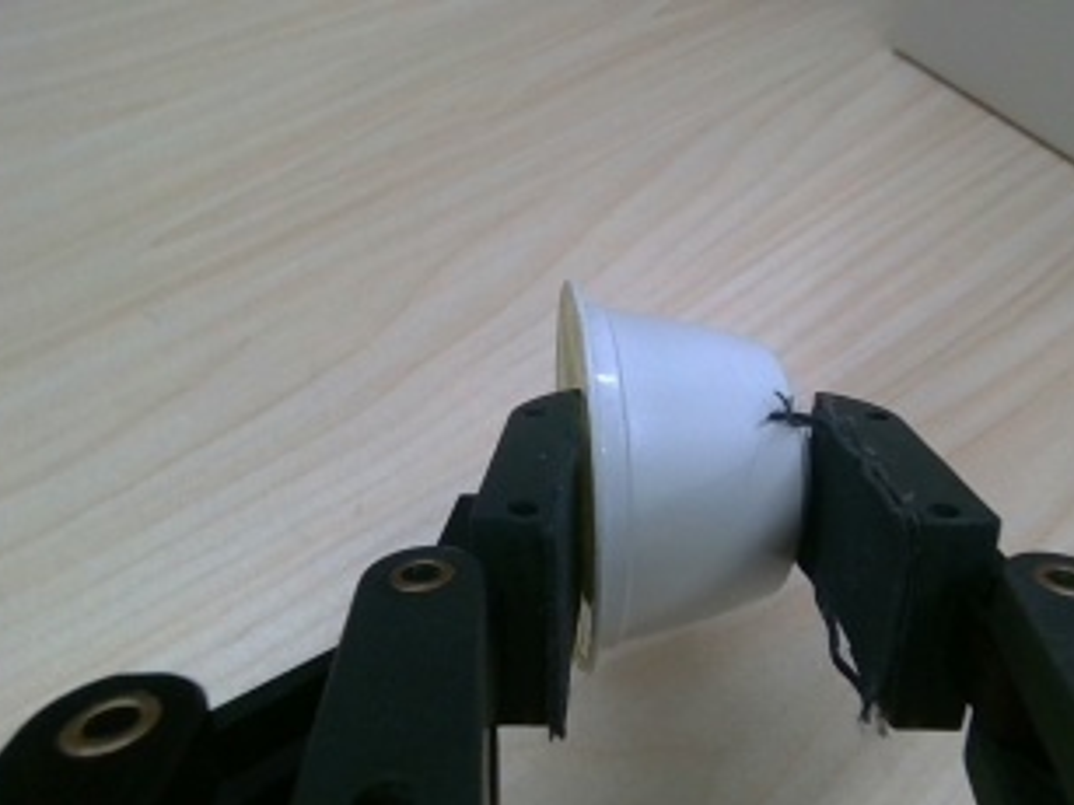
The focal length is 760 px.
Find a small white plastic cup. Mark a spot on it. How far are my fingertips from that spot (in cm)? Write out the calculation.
Where the fingertips would meet: pixel (698, 470), depth ~ 11.4 cm
Small white plastic cup: pixel (680, 491), depth ~ 9.1 cm
Ahead = object depth - fingertip depth = 9.1 - 11.4 = -2.3 cm
Right of the fingertips ~ -0.4 cm
Down from the fingertips ~ 0.1 cm
Straight-line distance = sqrt(ahead**2 + right**2 + down**2) = sqrt((-2.3)**2 + (-0.4)**2 + 0.1**2) = 2.3 cm
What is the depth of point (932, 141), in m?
0.23
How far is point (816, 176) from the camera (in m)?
0.22
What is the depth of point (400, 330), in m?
0.19
